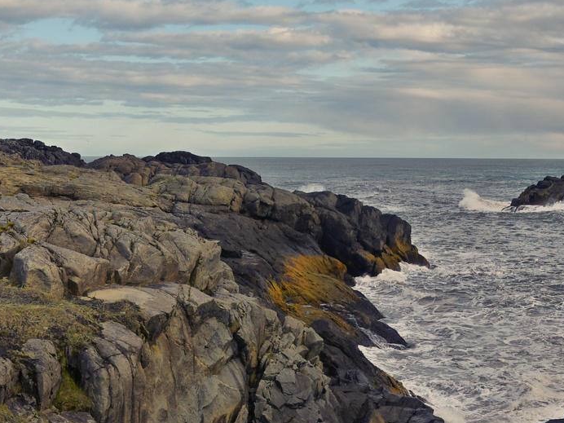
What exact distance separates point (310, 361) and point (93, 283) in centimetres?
758

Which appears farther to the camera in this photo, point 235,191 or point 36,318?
point 235,191

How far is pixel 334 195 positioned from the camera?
206 ft

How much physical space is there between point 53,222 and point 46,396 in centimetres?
921

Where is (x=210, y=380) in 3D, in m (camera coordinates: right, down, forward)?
(-1.74, 4.18, 17.79)

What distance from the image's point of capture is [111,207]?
109 ft

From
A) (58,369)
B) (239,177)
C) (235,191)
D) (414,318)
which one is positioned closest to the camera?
(58,369)

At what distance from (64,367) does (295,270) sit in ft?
90.0

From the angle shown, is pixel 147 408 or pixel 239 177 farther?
pixel 239 177

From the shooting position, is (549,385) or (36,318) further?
(549,385)

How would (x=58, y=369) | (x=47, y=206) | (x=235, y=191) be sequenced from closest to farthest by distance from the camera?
(x=58, y=369), (x=47, y=206), (x=235, y=191)

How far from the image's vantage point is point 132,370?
50.3ft

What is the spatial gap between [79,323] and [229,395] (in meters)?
4.48

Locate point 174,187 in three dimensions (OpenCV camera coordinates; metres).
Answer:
(-7.90, -1.81, 51.96)

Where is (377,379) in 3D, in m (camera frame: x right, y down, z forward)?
(3.91, 6.73, 28.24)

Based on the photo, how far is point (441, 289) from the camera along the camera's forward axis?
49.1m

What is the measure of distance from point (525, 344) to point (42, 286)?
25.6 meters

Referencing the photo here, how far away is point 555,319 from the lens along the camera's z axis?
39.3 metres

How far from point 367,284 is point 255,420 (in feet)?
107

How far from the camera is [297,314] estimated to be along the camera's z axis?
111 feet

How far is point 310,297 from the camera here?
38.4m

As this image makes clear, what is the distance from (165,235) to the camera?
22.9 meters

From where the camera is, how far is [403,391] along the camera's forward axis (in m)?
29.3
